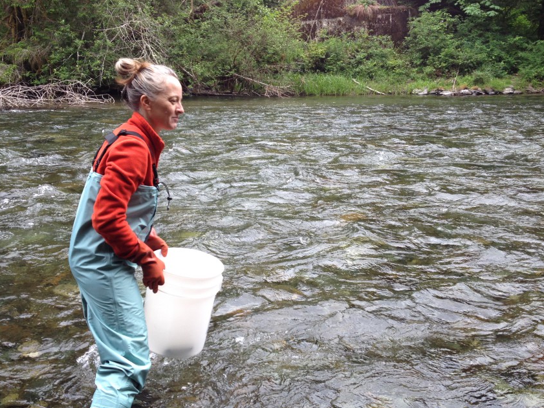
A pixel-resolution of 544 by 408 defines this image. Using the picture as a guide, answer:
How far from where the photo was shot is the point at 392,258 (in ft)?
14.4

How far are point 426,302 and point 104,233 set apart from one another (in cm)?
234

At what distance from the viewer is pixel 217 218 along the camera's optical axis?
537 centimetres

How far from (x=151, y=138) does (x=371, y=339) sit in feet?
5.81

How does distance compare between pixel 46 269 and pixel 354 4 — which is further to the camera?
pixel 354 4

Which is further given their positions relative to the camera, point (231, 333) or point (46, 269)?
point (46, 269)

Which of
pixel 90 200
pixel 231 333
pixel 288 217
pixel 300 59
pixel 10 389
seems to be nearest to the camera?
pixel 90 200

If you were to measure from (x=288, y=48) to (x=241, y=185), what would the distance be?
47.7ft

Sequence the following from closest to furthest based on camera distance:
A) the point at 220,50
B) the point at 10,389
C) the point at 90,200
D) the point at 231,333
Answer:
the point at 90,200, the point at 10,389, the point at 231,333, the point at 220,50

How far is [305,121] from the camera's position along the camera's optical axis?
40.7 ft

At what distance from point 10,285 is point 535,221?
15.1ft

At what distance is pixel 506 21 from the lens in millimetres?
26555

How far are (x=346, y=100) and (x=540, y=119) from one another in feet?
23.4

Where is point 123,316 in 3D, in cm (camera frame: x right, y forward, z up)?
(-61, 222, -46)

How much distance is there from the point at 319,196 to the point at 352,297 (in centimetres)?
264

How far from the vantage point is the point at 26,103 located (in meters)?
14.4

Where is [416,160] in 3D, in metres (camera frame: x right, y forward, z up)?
(2.15, 8.04, 0.64)

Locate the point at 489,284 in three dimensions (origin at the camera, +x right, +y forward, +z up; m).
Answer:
(1.55, 3.87, -0.57)

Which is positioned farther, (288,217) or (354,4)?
(354,4)

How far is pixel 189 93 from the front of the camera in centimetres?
1865

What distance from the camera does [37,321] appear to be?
10.8 ft

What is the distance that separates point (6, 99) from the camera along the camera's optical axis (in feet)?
46.8

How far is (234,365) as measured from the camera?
290cm
